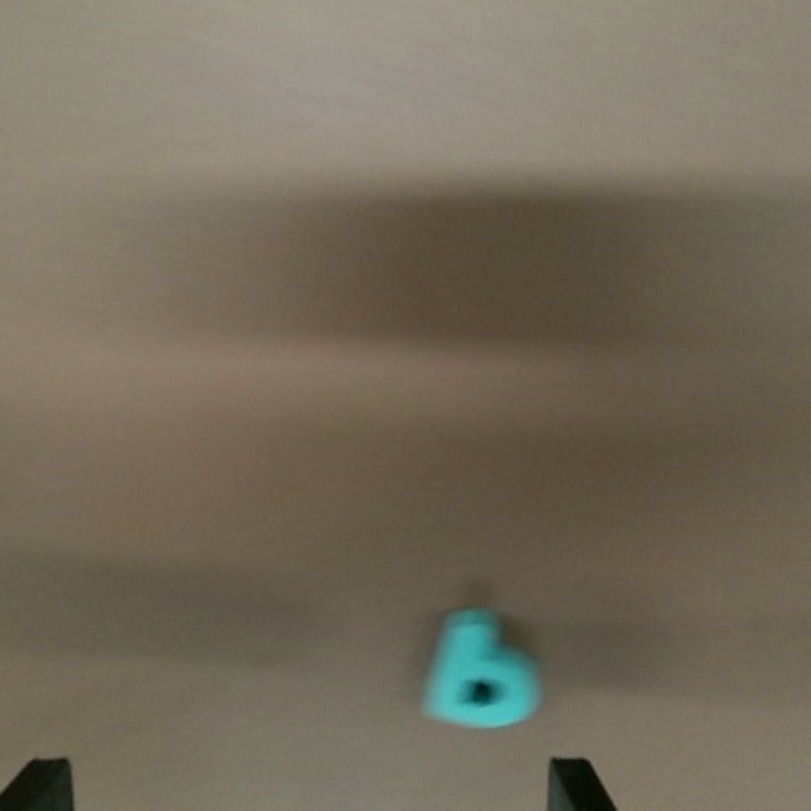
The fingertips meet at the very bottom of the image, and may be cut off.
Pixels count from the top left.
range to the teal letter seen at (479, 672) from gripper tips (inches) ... 2.3
